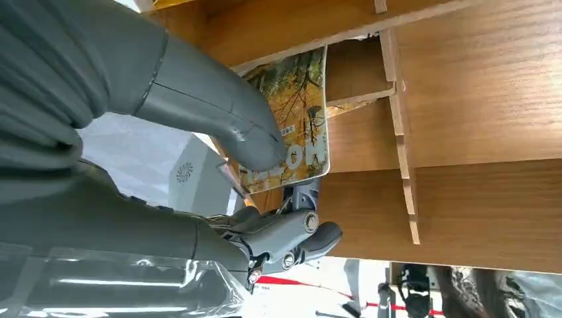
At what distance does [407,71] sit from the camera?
15.1 centimetres

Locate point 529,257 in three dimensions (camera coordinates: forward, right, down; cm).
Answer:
(15.2, 13.3, 5.2)

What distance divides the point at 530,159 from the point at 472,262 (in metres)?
0.07

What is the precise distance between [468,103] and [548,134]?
49mm

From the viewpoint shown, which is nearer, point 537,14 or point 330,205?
point 537,14

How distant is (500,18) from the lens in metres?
0.12

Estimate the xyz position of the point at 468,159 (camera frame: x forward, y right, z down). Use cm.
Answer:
(18.4, 12.1, -0.1)

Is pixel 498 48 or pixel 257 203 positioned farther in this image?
pixel 257 203

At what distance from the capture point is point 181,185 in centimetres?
114.9

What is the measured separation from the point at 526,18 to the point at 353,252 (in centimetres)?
15.0

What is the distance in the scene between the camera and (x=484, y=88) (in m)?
0.15

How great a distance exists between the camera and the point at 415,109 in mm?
167

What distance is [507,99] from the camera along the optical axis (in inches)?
5.89

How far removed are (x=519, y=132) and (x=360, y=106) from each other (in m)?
0.09

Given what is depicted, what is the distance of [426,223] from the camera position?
0.588 feet

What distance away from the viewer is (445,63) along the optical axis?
0.470 feet
